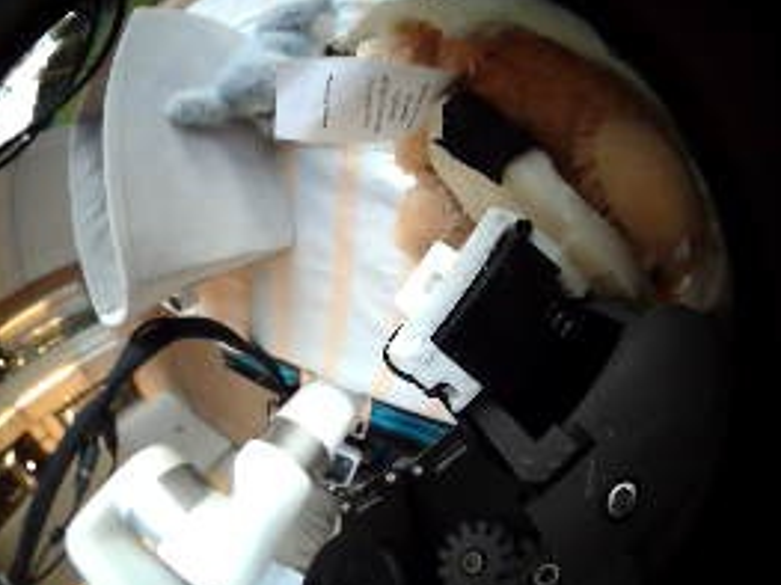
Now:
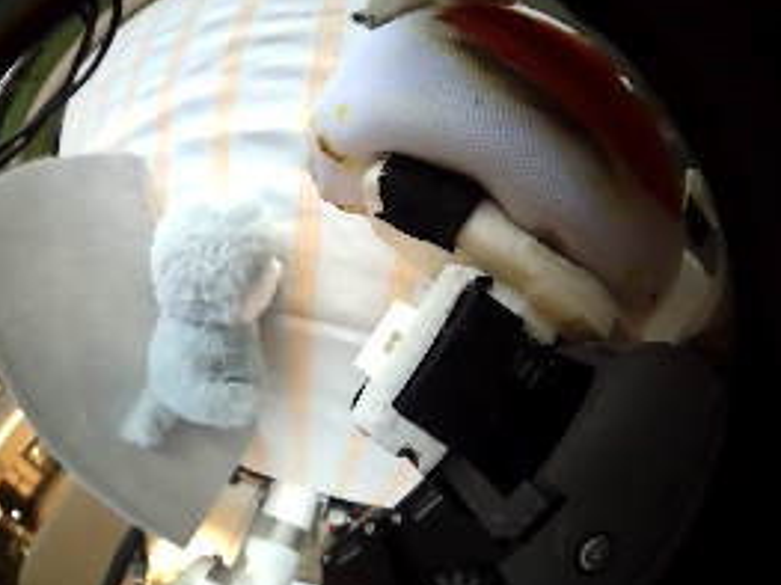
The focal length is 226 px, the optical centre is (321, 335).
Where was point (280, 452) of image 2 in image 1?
[317, 287]
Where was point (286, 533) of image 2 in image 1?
[300, 440]
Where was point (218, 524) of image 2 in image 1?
hidden
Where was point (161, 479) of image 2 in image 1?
[168, 163]
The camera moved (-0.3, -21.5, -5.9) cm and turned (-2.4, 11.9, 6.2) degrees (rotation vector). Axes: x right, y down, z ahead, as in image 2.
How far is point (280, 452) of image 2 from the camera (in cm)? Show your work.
Match in image 1: (317, 287)
Lens distortion: too large to triangulate
Estimated depth ≈ 28.3 cm
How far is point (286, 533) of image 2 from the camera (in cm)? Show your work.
Match in image 1: (300, 440)
Lens distortion: too large to triangulate
Estimated depth ≈ 29.6 cm
